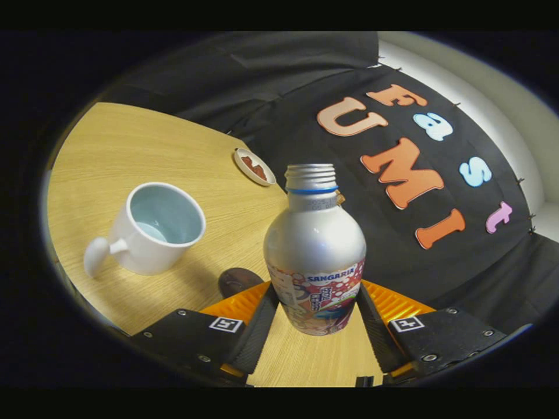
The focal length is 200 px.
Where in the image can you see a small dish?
[254, 167]

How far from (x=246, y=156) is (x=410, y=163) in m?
0.685

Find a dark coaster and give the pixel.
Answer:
(237, 281)

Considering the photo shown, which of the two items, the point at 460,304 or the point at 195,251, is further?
the point at 460,304

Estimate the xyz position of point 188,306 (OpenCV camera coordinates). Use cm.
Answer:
(-10.6, 12.6, 15.5)

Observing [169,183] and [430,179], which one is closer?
[169,183]

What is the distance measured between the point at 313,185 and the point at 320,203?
0.035 feet

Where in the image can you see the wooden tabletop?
(127, 145)

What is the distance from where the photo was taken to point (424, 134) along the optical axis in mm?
650

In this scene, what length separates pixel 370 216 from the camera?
0.768 m

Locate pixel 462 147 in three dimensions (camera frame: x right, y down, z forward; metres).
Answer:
(0.864, -0.432, 0.570)

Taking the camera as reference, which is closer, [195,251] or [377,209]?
[195,251]

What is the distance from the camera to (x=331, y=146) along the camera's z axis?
830 mm

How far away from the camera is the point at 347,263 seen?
0.081 m

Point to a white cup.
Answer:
(153, 230)

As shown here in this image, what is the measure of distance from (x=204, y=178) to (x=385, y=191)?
69.3 centimetres

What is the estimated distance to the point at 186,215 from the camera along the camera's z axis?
18.2 centimetres

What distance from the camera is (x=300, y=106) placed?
2.931ft

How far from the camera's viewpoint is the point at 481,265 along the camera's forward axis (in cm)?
50.8

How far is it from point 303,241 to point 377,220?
0.782 meters

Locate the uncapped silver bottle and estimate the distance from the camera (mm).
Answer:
(314, 244), 79 mm

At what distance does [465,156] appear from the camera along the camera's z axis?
569 millimetres
